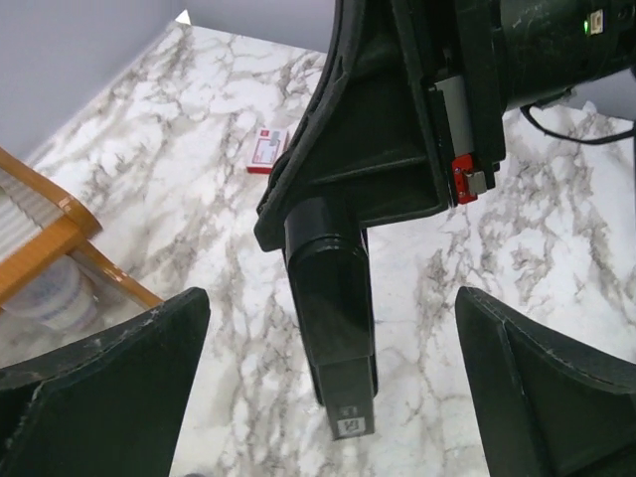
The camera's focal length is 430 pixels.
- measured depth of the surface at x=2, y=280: 10.7 in.
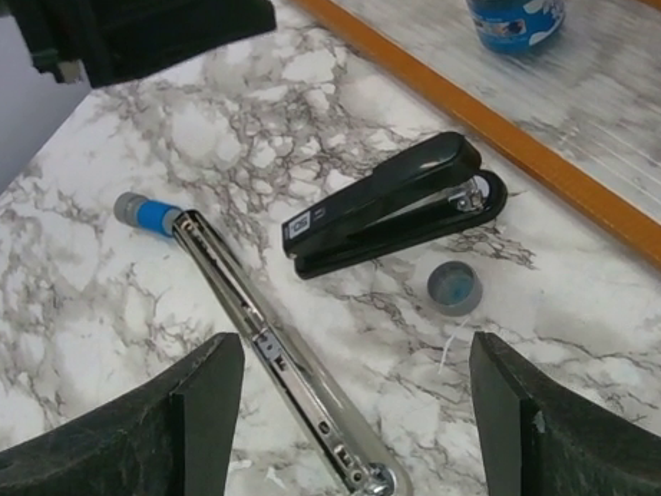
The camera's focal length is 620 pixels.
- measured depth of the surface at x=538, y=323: 14.2 in.
